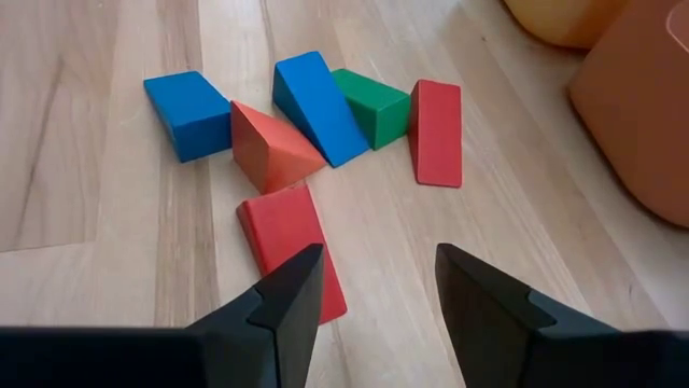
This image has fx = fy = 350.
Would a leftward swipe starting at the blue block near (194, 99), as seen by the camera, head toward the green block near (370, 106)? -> no
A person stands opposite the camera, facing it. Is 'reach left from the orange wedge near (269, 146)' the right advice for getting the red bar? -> yes
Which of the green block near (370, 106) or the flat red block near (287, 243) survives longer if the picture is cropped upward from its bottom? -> the green block
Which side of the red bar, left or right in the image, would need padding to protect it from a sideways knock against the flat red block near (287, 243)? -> left
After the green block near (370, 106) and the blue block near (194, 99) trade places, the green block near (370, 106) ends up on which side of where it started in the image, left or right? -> left
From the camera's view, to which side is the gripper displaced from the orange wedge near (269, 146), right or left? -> right
